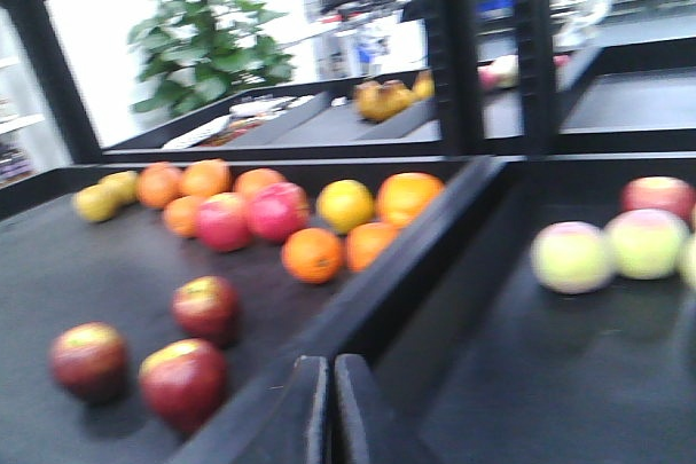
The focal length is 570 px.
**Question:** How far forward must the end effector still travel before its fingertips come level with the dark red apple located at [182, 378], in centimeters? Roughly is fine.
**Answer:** 33

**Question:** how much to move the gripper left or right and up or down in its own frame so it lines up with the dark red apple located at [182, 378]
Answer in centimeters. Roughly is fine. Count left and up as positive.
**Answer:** [+12, -21]

